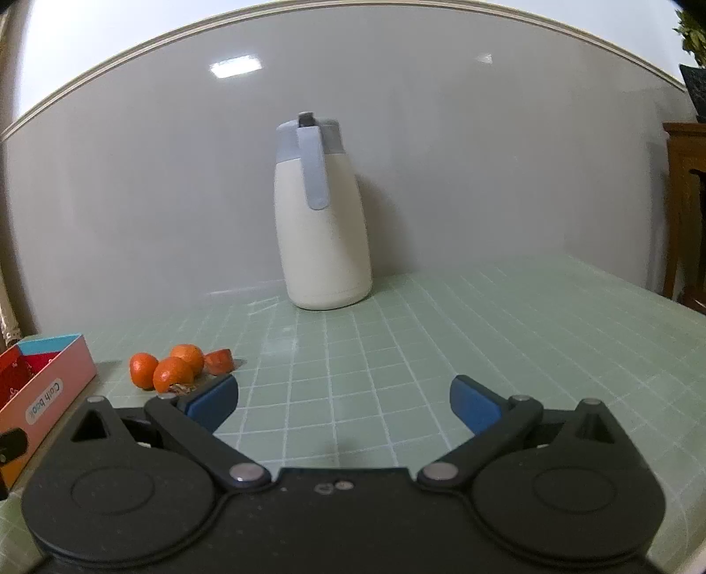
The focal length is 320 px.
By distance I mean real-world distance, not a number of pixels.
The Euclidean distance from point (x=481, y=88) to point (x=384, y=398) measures 0.571 meters.
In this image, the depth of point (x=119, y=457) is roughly 0.051 meters.
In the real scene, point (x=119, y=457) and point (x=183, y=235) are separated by 0.565 meters, point to point.
